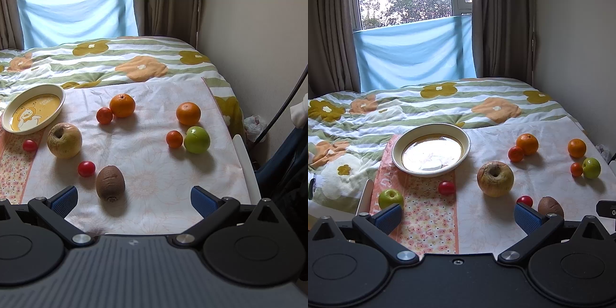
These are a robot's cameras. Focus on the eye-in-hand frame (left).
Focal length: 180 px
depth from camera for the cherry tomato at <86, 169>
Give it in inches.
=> Its depth is about 12.4 in.
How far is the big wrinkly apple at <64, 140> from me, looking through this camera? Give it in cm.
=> Somewhere near 31.3 cm.
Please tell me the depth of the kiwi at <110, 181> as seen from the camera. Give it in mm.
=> The depth is 284 mm.
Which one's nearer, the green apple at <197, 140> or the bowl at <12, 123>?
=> I'd say the green apple.
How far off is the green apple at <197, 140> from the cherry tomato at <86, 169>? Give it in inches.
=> Estimated: 8.6 in.
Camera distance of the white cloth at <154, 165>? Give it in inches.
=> Maybe 13.5 in.
